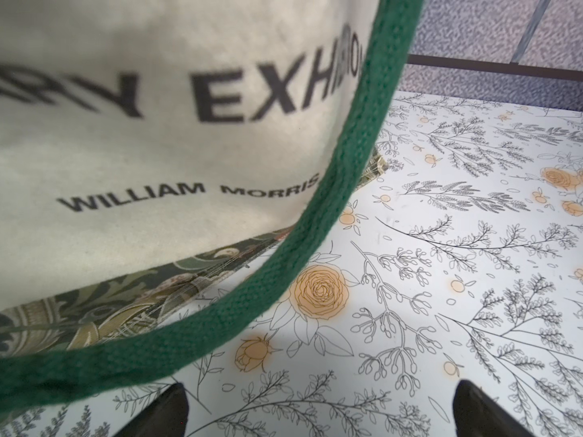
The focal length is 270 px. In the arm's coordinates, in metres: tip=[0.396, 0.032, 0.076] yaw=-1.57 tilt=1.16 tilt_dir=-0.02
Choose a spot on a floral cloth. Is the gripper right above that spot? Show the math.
Floral cloth: at (507, 267)
Spot straight below the gripper: (314, 422)
Gap right in the picture ≈ 0.142 m
Gap up in the picture ≈ 0.091 m
Picture right, in the arm's axes = (cos(yaw), sin(yaw)) = (cos(-1.57), sin(-1.57)) = (0.001, -1.000)
Picture up, in the arm's axes = (-sin(yaw), cos(yaw)) = (1.000, 0.001)
Move = gap right * picture right + gap up * picture up = 0.142 * (0.001, -1.000) + 0.091 * (1.000, 0.001) = (0.091, -0.142) m
Goal = tip + move = (0.396, 0.032) + (0.091, -0.142) = (0.487, -0.110) m
Length of the move = sqrt(0.091^2 + (-0.142)^2) = 0.169 m
Lined up (within 0.02 m)? 0.169 >= 0.02, so no
